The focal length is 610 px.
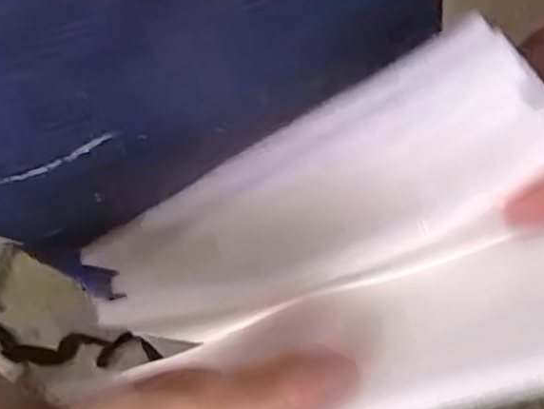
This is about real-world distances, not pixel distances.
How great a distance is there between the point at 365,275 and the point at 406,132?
0.07 m

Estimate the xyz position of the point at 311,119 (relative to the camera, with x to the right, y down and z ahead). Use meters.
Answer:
(0.016, -0.035, 0.248)

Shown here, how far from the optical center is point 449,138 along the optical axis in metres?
0.22

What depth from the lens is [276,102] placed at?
247 millimetres

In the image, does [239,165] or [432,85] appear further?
[239,165]

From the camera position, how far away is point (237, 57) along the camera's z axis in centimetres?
22.7

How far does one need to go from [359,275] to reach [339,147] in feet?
0.19

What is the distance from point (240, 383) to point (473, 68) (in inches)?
5.44

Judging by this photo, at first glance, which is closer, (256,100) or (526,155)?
(526,155)

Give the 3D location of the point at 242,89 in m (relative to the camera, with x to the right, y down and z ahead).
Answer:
(-0.011, -0.044, 0.238)

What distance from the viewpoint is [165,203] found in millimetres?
288

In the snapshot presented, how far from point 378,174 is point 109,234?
5.41 inches

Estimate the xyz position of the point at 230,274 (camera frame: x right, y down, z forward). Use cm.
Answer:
(-2.0, 3.4, 29.5)

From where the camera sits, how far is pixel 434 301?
0.792 feet

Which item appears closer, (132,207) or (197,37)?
(197,37)

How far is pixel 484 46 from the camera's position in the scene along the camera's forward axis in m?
0.21

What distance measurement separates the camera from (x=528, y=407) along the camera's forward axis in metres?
1.28

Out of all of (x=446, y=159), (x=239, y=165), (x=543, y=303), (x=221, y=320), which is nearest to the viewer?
(x=543, y=303)

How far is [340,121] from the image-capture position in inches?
9.60

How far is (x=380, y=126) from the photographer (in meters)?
0.24

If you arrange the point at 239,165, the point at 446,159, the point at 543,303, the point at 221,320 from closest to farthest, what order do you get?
the point at 543,303 < the point at 446,159 < the point at 239,165 < the point at 221,320

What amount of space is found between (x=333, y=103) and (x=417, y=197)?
50 mm

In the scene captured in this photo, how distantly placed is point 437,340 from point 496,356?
1.09 inches
